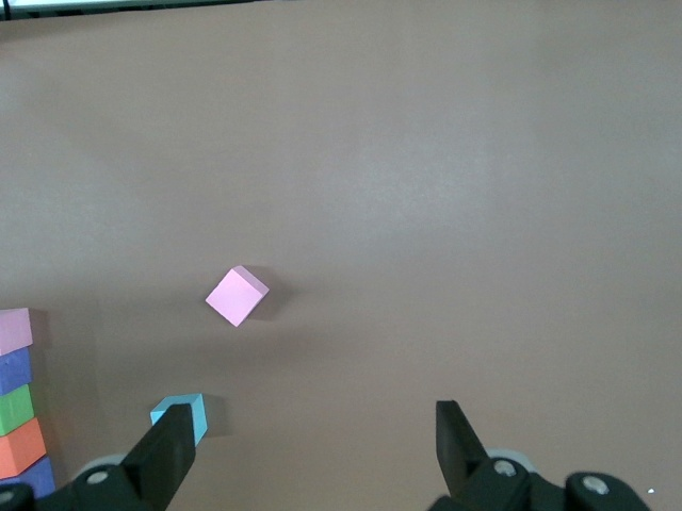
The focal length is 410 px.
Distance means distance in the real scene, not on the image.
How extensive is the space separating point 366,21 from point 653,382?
2.372ft

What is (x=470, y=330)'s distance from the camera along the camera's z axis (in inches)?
25.54

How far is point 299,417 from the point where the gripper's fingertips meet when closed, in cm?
53.9

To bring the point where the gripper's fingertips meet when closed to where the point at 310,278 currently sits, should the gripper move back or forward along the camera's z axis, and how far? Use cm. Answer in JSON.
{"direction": "forward", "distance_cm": 48.1}

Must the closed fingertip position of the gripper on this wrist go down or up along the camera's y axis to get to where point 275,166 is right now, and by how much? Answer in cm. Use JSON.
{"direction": "up", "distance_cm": 19.9}

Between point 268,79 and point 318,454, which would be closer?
point 268,79

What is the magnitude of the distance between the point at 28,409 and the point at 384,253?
1.994 feet

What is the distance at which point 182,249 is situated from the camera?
642mm

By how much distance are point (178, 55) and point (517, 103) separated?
519mm

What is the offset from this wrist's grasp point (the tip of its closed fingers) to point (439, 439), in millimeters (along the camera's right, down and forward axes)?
(44, 4, -20)

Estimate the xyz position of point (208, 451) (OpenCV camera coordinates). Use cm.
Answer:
(-22.0, 31.7, 66.6)

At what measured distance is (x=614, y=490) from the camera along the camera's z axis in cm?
9.2

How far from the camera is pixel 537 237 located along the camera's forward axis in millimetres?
637

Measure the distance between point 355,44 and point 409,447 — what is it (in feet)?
2.091

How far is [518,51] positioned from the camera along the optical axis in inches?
24.27

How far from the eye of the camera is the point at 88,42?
0.620 meters

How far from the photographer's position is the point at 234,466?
66.8cm

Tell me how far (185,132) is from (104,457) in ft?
1.775

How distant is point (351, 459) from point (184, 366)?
307 mm

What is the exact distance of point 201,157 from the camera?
631 millimetres

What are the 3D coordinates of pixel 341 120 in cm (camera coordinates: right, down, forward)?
(-0.3, -20.7, 62.6)

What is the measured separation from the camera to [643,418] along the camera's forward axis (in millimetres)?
657

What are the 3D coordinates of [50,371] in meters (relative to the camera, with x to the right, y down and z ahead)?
(-0.472, 0.184, 0.658)

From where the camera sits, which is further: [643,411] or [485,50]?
[643,411]
